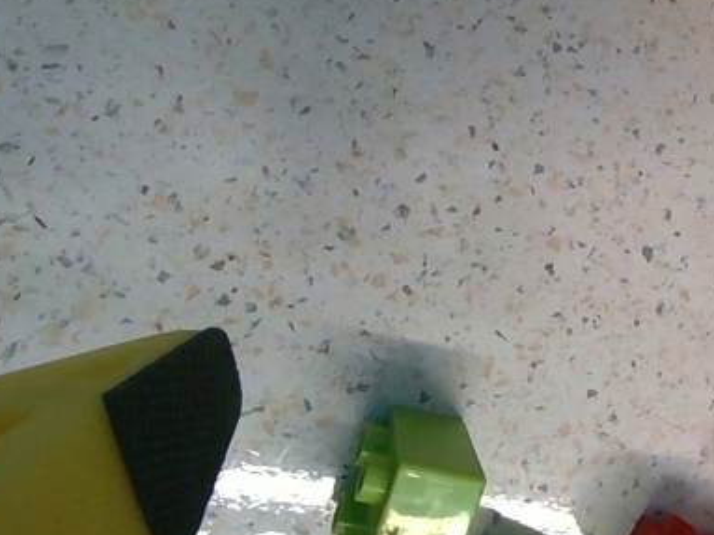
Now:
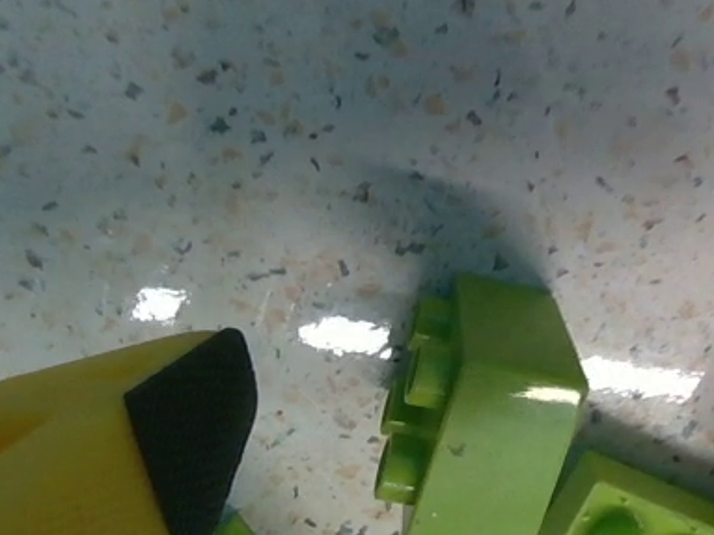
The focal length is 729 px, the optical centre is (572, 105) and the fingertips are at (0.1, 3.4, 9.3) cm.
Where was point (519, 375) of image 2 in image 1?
[440, 475]
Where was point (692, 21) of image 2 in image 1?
[562, 217]
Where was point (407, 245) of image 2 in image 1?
[355, 385]
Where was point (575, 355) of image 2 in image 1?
[480, 467]
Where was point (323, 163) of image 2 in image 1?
[297, 325]
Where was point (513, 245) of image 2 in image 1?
[434, 383]
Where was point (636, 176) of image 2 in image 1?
[524, 328]
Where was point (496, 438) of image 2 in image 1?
[422, 525]
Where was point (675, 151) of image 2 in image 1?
[552, 310]
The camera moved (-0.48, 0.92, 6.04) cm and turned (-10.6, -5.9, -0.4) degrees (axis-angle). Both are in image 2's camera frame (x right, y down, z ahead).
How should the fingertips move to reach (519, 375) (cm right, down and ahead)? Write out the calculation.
Match in image 1: (440, 475)
Lens distortion: small
Corrected for the turn = (440, 475) rotated by (10.6, 5.9, 0.4) degrees = (521, 314)
Disparity in y = 314 - 375 = -61 px
Pixels from centre = 314 - 105 = 209 px
Depth = (focal length × move down - pixels from centre × move ahead) / disparity = (729 × 0.92 - 209 × 6.04) / (-61) = (670.68 - 1262.36) / (-61) = -591.68 / (-61) = 9.7 cm
Right of the camera = (x - centre x) × depth / focal length = (519 - 572) × 9.7 / 729 = -0.7 cm
Down from the camera = (y - centre y) × depth / focal length = (375 - 105) × 9.7 / 729 = 3.6 cm
From the fingertips = (right, down, depth) - fingertips = (-0.7, 3.6, 9.7) - (0.1, 3.4, 9.3) = (-0.8, 0.2, 0.4) cm
Between the fingers? yes
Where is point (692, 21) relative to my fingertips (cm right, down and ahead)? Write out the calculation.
Match in image 1: (562, 217)
Lens distortion: small
Corrected for the turn = (562, 217) rotated by (10.6, 5.9, 0.4) degrees = (637, 81)
Disparity in y = 81 - 21 = 60 px
Pixels from centre = 81 - 105 = -24 px
Depth = (focal length × move down - pixels from centre × move ahead) / disparity = (729 × 0.92 - (-24) × 6.04) / 60 = (670.68 - (-144.96)) / 60 = 815.64 / 60 = 13.6 cm
Right of the camera = (x - centre x) × depth / focal length = (692 - 572) × 13.6 / 729 = 2.2 cm
Down from the camera = (y - centre y) × depth / focal length = (21 - 105) × 13.6 / 729 = -1.6 cm
From the fingertips = (right, down, depth) - fingertips = (2.2, -1.6, 13.6) - (0.1, 3.4, 9.3) = (2.1, -5.0, 4.3) cm
Between the fingers? no
